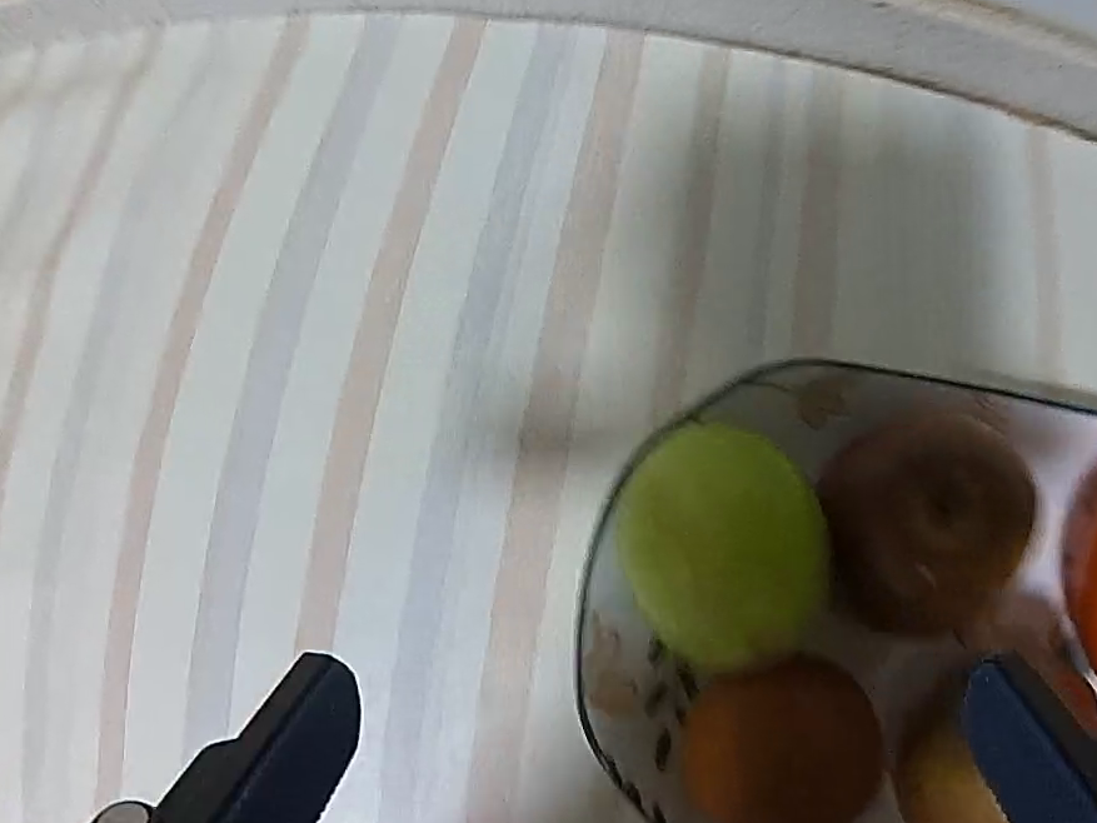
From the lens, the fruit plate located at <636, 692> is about 20 cm away.
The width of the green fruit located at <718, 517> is 5 cm.
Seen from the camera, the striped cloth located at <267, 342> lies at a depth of 24 cm.
